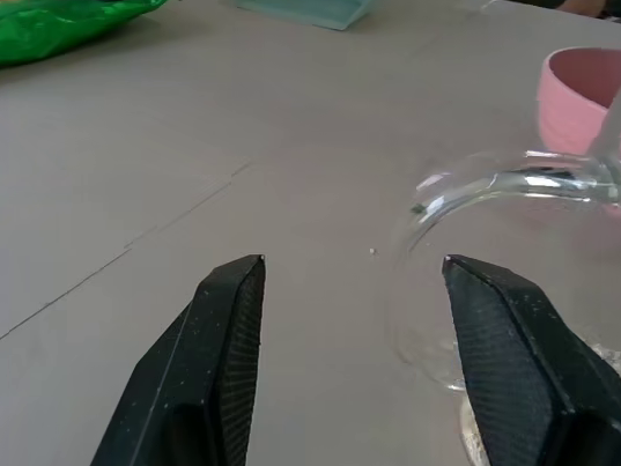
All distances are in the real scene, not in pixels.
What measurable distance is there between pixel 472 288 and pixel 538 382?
27mm

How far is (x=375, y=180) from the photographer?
0.248m

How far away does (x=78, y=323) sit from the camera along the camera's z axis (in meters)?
0.162

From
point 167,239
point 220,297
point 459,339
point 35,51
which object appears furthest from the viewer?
point 35,51

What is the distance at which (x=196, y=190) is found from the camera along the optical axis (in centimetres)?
22.9

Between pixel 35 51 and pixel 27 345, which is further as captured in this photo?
pixel 35 51

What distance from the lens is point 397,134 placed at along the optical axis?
11.52 inches

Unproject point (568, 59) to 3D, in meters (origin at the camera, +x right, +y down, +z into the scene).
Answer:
(0.149, -0.101, 0.264)

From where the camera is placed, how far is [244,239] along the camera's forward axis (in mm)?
204

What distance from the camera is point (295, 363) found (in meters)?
0.154

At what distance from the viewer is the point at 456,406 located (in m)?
0.149

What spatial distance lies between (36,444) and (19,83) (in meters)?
0.263

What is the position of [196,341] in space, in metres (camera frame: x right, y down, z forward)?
(-0.017, 0.016, 0.068)

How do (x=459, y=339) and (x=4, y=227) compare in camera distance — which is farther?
(x=4, y=227)

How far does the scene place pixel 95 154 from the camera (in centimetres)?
24.5

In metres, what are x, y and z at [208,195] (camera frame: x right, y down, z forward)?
(-0.050, -0.019, 0.227)

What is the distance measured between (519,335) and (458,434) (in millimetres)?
90

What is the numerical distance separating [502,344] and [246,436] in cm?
4.4

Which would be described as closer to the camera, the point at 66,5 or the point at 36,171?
the point at 36,171

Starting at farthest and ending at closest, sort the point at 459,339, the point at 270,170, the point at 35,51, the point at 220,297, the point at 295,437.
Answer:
the point at 35,51 > the point at 270,170 > the point at 295,437 > the point at 459,339 > the point at 220,297

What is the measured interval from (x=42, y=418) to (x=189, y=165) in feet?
0.474

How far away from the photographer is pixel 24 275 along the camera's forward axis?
0.579ft

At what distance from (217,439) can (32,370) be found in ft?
0.379
